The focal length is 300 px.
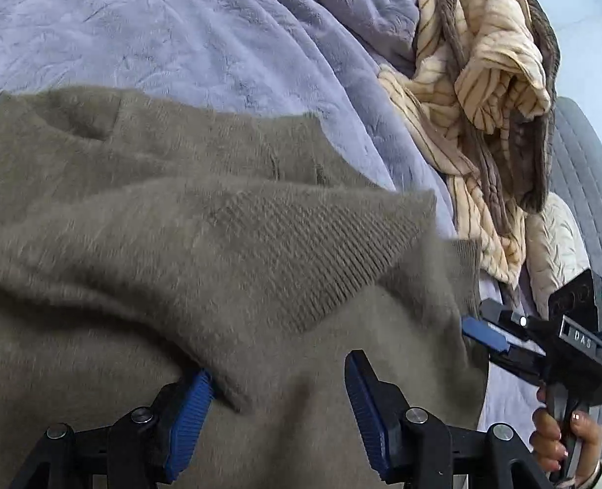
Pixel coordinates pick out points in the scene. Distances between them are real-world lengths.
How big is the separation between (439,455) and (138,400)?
10.1cm

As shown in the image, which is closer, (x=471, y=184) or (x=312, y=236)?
(x=312, y=236)

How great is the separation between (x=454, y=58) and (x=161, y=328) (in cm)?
48.8

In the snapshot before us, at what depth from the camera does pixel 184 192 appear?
0.11 m

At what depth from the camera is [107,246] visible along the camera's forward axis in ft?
0.29

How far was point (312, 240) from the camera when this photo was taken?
130 mm

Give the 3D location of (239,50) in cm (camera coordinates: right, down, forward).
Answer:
(-4.1, -14.3, 18.5)

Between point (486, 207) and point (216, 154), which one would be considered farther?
point (486, 207)

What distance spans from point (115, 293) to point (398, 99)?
1.237ft

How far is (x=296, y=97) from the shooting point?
0.697 feet

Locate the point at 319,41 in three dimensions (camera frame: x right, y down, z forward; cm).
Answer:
(2.3, -21.6, 26.8)

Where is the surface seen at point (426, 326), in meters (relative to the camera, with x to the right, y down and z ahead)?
(0.098, 0.060, 0.213)

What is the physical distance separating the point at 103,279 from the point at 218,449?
0.08 meters

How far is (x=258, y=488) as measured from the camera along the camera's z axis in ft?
0.33

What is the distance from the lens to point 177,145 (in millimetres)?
131

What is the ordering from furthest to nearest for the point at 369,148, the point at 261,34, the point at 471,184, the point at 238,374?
1. the point at 471,184
2. the point at 369,148
3. the point at 261,34
4. the point at 238,374

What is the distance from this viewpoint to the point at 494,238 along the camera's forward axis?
0.40m

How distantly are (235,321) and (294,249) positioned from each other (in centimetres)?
3.9

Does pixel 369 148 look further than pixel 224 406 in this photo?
Yes

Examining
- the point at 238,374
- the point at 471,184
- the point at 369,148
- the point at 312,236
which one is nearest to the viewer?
the point at 238,374

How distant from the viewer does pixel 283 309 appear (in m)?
0.12

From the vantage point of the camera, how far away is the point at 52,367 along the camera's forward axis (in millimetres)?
75

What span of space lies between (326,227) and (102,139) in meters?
0.11
